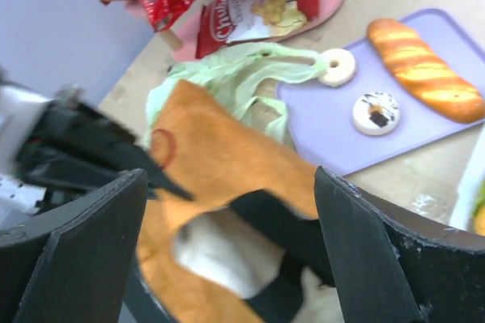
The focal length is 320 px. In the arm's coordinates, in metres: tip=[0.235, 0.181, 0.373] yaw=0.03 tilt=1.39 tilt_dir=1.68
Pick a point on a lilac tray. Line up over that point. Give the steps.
Lilac tray: pixel (327, 140)
Where the gripper would land: (304, 228)
Error right in the image: about 0.000 m
Error up in the image: about 0.181 m
Image right, in the arm's axes = (cos(yaw), sin(yaw)) = (cos(0.03), sin(0.03)) = (1.000, 0.030)
Image up, in the arm's axes = (-sin(yaw), cos(yaw)) = (-0.030, 1.000)
Move = error right * image right + error up * image up = 0.000 * (1.000, 0.030) + 0.181 * (-0.030, 1.000) = (-0.005, 0.181) m
New position = tip + move = (0.235, 0.181) + (-0.005, 0.181) = (0.230, 0.362) m
Distance to move = sqrt((-0.005)^2 + 0.181^2) = 0.181 m
Lined up before the move (within 0.02 m)? 0.181 >= 0.02, so no
